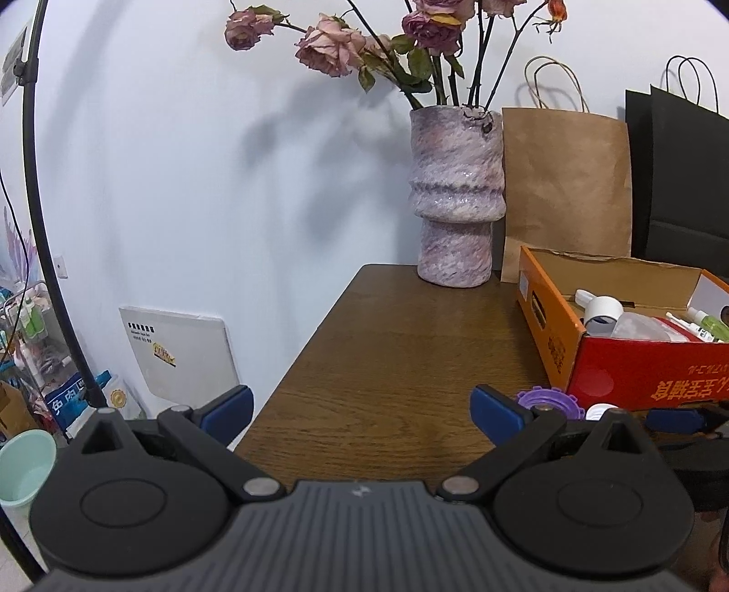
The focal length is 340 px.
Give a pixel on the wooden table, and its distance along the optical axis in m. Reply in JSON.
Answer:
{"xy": [410, 346], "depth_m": 0.334}

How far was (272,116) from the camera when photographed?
0.532 m

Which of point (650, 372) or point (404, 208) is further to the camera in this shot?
point (404, 208)

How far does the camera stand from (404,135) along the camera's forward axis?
1.631 ft

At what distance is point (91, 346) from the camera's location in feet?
3.357

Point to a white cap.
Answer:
[600,411]

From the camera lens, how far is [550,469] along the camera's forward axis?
59 mm

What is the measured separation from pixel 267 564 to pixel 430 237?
1.485ft

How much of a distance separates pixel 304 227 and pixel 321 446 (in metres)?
0.464

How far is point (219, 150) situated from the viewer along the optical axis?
0.582 metres

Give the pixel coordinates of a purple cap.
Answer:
[551, 403]

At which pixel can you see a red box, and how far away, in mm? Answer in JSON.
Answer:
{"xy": [638, 371], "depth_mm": 190}

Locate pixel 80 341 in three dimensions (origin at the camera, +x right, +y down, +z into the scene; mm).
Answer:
(-1163, 154, 1042)

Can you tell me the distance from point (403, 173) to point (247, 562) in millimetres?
555

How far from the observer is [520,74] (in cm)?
40.1

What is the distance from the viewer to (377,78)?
1.535 feet

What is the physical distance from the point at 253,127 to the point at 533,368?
0.593 metres

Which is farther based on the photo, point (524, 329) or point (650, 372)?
point (524, 329)

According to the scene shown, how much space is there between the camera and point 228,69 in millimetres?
505

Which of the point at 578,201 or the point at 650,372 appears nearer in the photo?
the point at 650,372

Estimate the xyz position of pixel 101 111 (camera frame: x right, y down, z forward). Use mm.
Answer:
(-699, -516, 595)
